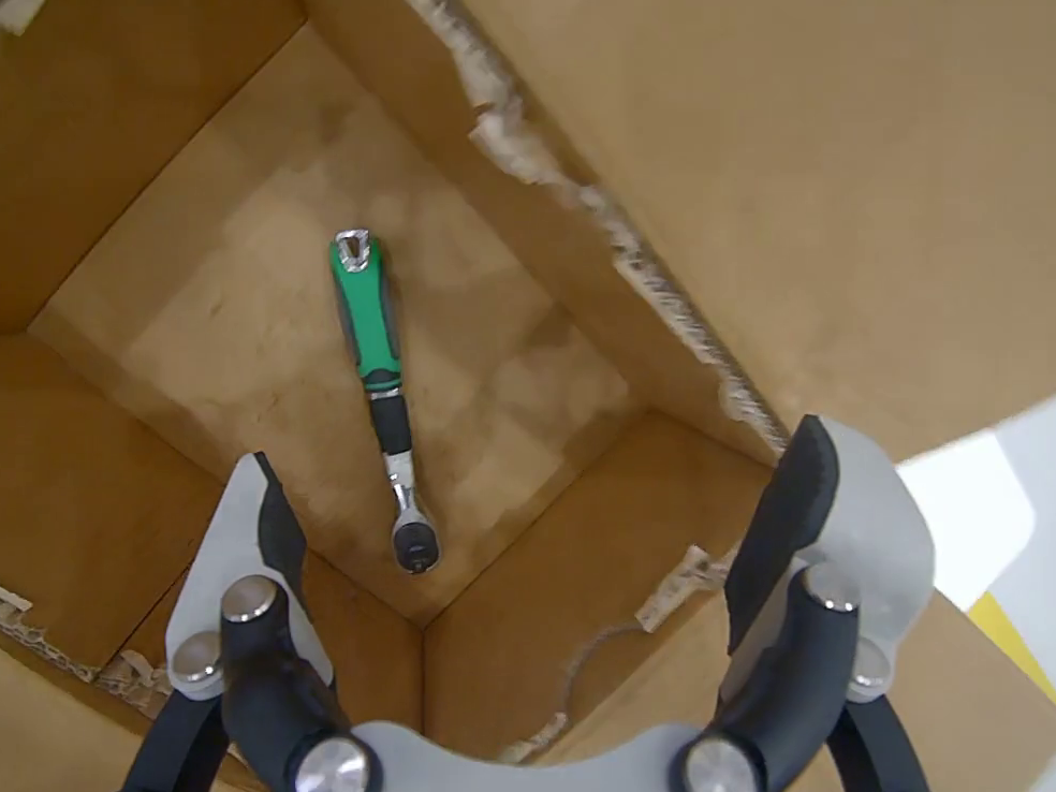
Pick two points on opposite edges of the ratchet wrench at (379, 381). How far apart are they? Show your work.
Physical size ~ 20.3 cm
Endpoints: (351, 229), (416, 574)
Size in pixels = sqrt((416 - 351)**2 + (574 - 229)**2) = 351 px
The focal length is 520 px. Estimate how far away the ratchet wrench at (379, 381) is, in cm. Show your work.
Distance from the camera = focal length * physical size / size in pixels = 520 * 20.3 / 351 = 30.1 cm
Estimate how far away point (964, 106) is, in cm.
12.5
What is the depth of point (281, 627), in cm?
7.8
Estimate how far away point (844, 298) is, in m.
0.16
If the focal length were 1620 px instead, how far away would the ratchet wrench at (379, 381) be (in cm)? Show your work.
Distance from the camera = focal length * physical size / size in pixels = 1620 * 20.3 / 351 = 93.7 cm
